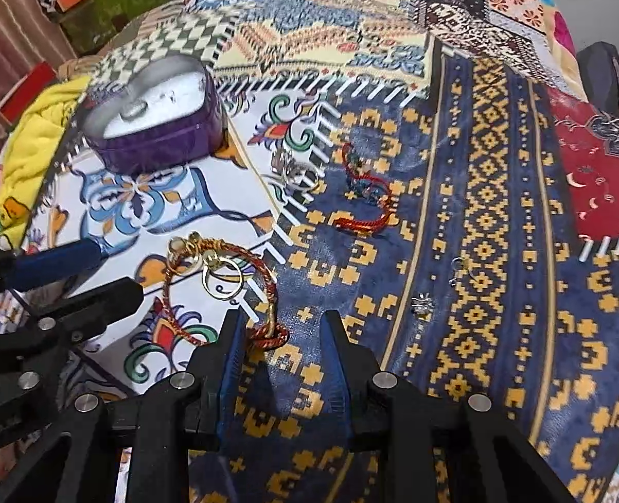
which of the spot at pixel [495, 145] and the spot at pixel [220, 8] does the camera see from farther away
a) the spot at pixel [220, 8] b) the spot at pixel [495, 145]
a
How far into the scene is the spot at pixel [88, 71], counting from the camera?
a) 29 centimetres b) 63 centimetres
b
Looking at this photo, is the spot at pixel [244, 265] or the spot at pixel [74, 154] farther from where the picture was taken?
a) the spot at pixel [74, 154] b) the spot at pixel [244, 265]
a
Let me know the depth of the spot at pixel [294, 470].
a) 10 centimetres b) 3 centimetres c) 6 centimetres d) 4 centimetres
a
